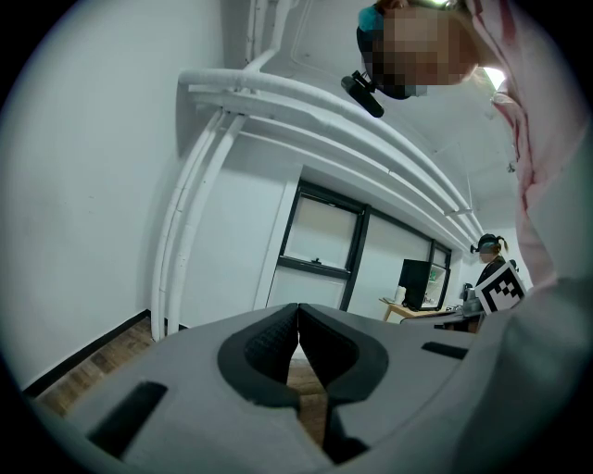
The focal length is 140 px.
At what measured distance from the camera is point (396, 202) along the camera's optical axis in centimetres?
140.3

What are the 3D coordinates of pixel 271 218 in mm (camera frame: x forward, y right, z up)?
(1125, -199, 156)

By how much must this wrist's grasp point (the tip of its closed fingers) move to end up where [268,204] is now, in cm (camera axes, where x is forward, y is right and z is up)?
(101.3, -23.1, 32.4)

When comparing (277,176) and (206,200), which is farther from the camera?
(277,176)

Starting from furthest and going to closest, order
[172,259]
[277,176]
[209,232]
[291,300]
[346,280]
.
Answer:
[346,280] → [291,300] → [277,176] → [209,232] → [172,259]

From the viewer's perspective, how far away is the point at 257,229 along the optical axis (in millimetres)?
1100

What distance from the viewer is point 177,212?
776 millimetres

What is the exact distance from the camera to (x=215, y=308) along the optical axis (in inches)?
39.81

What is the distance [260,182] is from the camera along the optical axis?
3.651ft

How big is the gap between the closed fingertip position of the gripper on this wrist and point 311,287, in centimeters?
148.9

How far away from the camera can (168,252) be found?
30.00 inches

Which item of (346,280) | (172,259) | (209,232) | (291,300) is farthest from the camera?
(346,280)

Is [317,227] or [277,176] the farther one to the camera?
[317,227]

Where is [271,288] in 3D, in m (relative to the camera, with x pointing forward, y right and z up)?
(1.418, -0.247, -0.540)

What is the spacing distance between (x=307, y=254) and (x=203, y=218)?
1067mm

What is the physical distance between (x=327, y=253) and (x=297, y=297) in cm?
59.9

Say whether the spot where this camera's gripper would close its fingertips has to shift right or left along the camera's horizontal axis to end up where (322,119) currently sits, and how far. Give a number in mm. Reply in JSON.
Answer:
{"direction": "right", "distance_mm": 199}

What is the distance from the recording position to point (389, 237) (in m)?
1.74

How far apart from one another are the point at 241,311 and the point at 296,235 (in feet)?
3.00

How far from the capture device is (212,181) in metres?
0.86

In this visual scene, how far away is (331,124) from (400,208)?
4.020 ft

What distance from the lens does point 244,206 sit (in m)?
1.08

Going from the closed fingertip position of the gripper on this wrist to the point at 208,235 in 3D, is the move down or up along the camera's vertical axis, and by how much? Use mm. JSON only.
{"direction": "up", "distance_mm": 66}

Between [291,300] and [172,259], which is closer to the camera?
[172,259]

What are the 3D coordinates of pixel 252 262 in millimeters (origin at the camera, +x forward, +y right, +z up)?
(1085, -343, -203)

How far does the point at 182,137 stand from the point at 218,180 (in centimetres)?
57.0

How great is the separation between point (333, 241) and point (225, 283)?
119.0 cm
